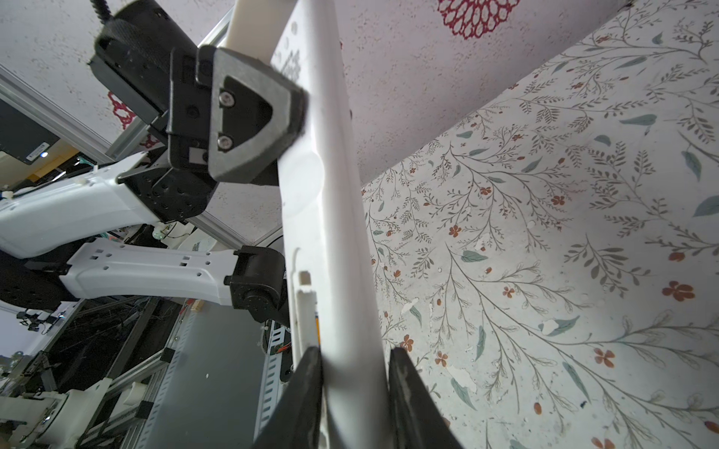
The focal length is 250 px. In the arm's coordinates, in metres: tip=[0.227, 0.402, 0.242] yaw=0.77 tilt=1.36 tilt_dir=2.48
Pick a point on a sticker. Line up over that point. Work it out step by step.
Sticker: pixel (291, 64)
Spot straight below the gripper: below the image
Gap right in the image ~ 0.020 m
Gap up in the image ~ 0.085 m
Image right, in the arm's axes = (cos(yaw), sin(yaw)) = (cos(0.77), sin(0.77)) = (0.718, 0.696)
Image up, in the arm's axes = (-sin(yaw), cos(yaw)) = (-0.696, 0.718)
Move = gap right * image right + gap up * image up = 0.020 * (0.718, 0.696) + 0.085 * (-0.696, 0.718) = (-0.045, 0.075) m
Target = tip + move = (0.227, 0.402) + (-0.045, 0.075) = (0.182, 0.477) m
Distance to move = sqrt((-0.045)**2 + 0.075**2) = 0.087 m
Lined up to begin with (within 0.02 m)? 0.087 >= 0.02, so no
